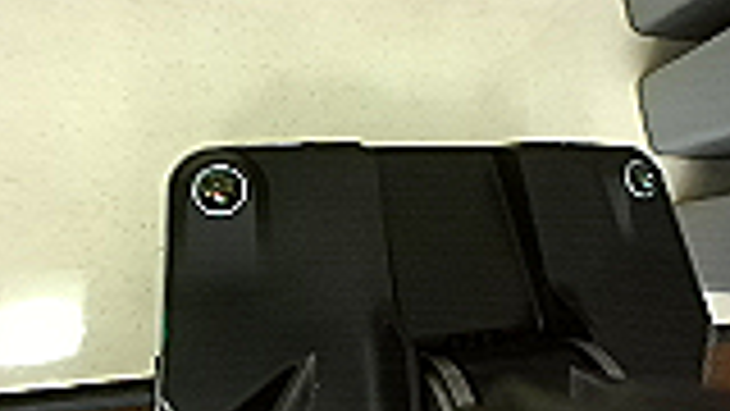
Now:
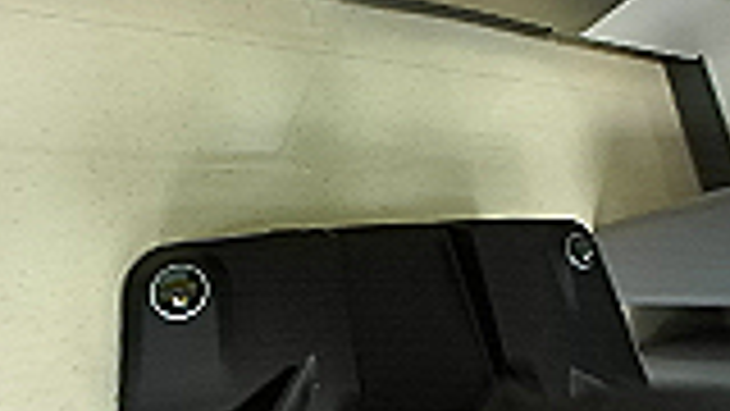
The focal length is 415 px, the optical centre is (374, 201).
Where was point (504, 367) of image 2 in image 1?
[545, 289]
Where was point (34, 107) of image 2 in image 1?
[95, 37]
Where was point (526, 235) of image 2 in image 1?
[580, 159]
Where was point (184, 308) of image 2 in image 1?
[223, 205]
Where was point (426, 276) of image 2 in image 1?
[467, 197]
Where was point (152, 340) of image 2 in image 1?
[194, 232]
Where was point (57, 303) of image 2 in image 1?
[119, 219]
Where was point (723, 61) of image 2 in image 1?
out of view
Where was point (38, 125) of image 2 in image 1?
[99, 54]
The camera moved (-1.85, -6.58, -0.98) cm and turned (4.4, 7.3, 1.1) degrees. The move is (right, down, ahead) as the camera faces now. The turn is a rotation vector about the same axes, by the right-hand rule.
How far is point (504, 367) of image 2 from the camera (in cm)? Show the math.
Match in image 1: (545, 289)
Lens distortion: small
Corrected for the turn = (545, 289) rotated by (-4.4, -7.3, -1.1) degrees = (490, 316)
Shift in y = 316 - 367 = -51 px
Pixels from centre = 316 - 201 = 115 px
Depth = (focal length · move down - pixels from centre · move ahead) / shift = (415 · (-6.58) - 115 · (-0.98)) / (-51) = (-2730.7 - (-112.7)) / (-51) = -2618 / (-51) = 51.3 cm
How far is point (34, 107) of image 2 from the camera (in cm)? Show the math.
Match in image 1: (95, 37)
Lens distortion: small
Corrected for the turn = (95, 37) rotated by (-4.4, -7.3, -1.1) degrees = (17, 65)
Shift in y = 65 - 107 = -42 px
Pixels from centre = 65 - 201 = -136 px
Depth = (focal length · move down - pixels from centre · move ahead) / shift = (415 · (-6.58) - (-136) · (-0.98)) / (-42) = (-2730.7 - 133.28) / (-42) = -2863.98 / (-42) = 68.2 cm
